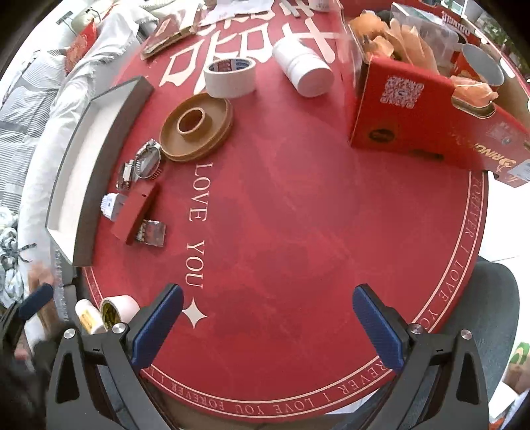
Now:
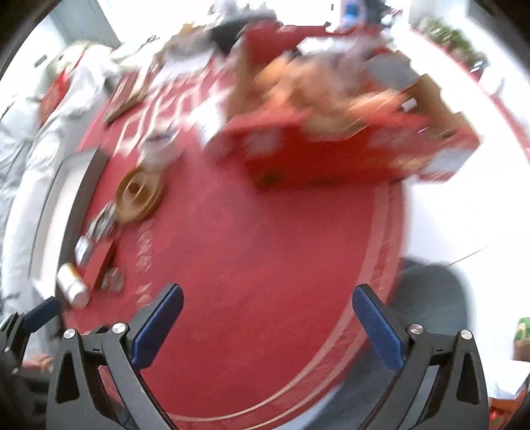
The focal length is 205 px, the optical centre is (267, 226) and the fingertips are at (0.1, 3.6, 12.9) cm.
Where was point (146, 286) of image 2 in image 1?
[198, 243]
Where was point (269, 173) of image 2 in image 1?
[386, 127]
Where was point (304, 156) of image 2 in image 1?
[433, 120]
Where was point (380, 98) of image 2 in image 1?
[485, 87]
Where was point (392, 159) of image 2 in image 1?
[494, 151]
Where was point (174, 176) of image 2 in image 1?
[247, 112]
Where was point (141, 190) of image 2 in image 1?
[203, 122]
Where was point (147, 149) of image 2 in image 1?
[212, 75]
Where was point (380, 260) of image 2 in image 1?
[465, 249]
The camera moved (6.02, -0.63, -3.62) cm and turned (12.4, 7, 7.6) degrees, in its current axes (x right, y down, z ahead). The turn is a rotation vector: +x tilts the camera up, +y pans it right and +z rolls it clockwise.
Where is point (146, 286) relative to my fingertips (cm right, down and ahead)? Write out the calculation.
In image 1: (198, 243)
Lens distortion: too large to triangulate
Depth ≈ 19.3 cm
Right of the camera ≈ -13.4 cm
Down from the camera ≈ 6.6 cm
From the fingertips = (right, down, depth) - fingertips = (-13.4, 6.6, 19.3) - (0.1, 3.6, 12.9) = (-13.5, 3.0, 6.4) cm
Would closing now pinch that exact spot? no
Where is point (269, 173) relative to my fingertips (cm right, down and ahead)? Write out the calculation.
In image 1: (386, 127)
Lens distortion: too large to triangulate
Depth ≈ 18.1 cm
Right of the camera = (x - centre x) * depth / focal length = (269 - 267) * 18.1 / 205 = 0.2 cm
Down from the camera = (y - centre y) * depth / focal length = (173 - 226) * 18.1 / 205 = -4.7 cm
From the fingertips = (right, down, depth) - fingertips = (0.2, -4.7, 18.1) - (0.1, 3.6, 12.9) = (0.1, -8.3, 5.2) cm
Would closing now pinch that exact spot? no
